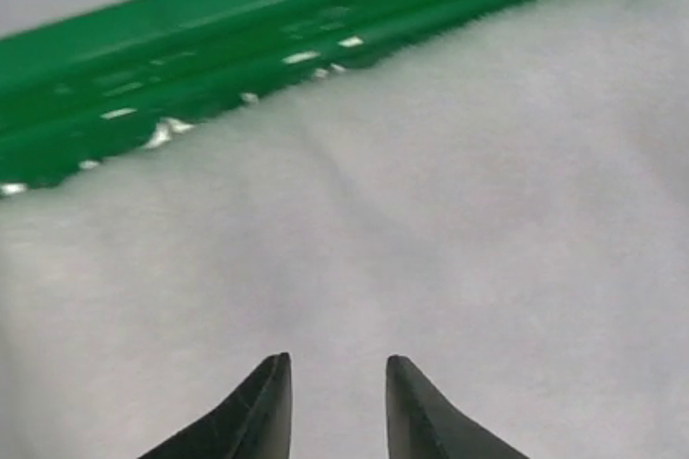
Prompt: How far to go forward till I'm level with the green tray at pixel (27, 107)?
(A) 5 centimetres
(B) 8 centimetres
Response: (B) 8 centimetres

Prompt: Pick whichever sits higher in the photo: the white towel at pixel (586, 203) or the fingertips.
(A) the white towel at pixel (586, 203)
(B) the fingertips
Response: (A) the white towel at pixel (586, 203)

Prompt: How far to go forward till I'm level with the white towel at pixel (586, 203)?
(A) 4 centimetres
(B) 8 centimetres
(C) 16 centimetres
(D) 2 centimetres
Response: (B) 8 centimetres

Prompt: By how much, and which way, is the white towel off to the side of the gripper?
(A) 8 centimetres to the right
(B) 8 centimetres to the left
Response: (A) 8 centimetres to the right

